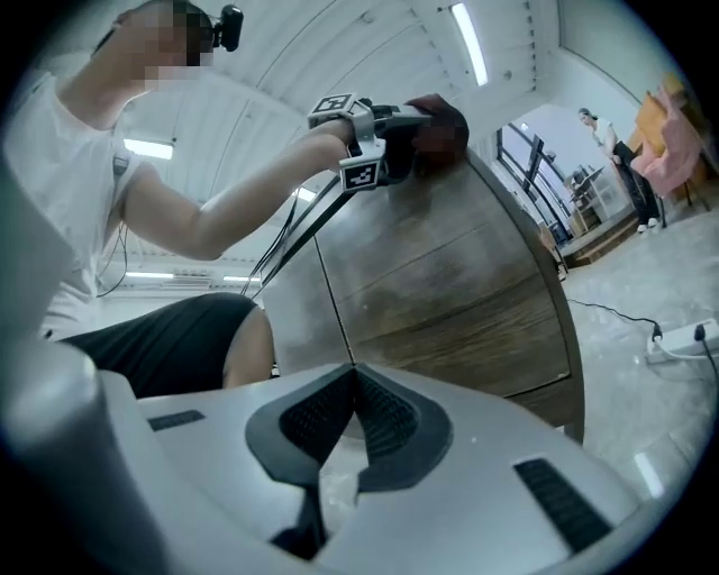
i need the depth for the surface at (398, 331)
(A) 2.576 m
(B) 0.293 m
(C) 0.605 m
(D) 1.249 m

B

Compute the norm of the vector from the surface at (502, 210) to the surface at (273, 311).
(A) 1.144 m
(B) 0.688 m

B

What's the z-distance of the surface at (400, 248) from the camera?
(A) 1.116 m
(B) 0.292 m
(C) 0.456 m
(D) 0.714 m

B

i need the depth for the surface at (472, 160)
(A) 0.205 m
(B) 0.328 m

A

